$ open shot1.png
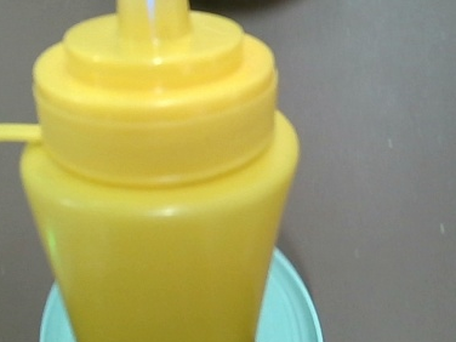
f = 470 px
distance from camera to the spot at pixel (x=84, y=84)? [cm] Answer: about 6 centimetres
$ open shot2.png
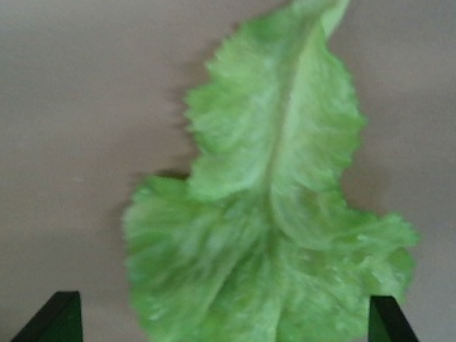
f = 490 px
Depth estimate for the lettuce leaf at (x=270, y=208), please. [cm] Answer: about 19 centimetres
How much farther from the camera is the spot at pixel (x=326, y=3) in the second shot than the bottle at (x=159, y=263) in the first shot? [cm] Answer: 10 centimetres
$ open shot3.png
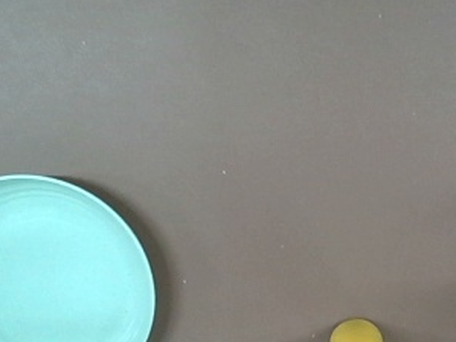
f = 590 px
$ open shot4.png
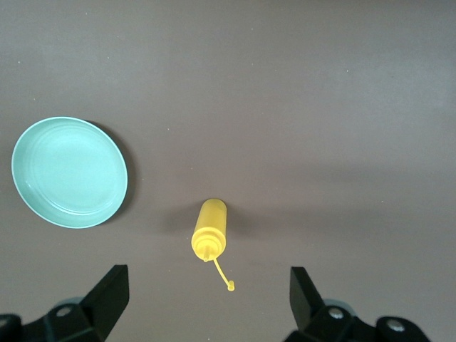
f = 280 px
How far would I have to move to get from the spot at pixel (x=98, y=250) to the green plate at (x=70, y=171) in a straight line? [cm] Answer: about 16 centimetres
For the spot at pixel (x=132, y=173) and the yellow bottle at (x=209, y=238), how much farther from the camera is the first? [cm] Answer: about 13 centimetres
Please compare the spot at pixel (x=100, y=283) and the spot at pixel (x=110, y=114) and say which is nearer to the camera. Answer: the spot at pixel (x=100, y=283)
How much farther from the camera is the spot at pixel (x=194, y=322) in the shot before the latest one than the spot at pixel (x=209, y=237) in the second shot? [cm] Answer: 34 centimetres
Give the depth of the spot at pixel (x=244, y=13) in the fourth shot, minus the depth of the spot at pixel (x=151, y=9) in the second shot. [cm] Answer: 27 centimetres
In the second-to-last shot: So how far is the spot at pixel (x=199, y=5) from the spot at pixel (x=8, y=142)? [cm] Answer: about 20 centimetres
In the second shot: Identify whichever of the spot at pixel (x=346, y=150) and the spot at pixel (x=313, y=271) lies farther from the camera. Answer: the spot at pixel (x=313, y=271)
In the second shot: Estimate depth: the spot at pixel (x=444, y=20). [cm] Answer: about 17 centimetres
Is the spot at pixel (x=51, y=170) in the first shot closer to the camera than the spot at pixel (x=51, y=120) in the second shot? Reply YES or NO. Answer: YES
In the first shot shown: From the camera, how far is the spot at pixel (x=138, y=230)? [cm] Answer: about 6 centimetres
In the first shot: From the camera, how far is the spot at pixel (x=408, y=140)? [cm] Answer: about 33 centimetres
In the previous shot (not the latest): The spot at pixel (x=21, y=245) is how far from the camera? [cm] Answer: about 54 centimetres
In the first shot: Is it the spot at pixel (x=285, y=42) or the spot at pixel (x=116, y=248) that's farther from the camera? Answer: the spot at pixel (x=285, y=42)
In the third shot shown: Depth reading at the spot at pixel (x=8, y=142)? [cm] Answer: about 53 centimetres
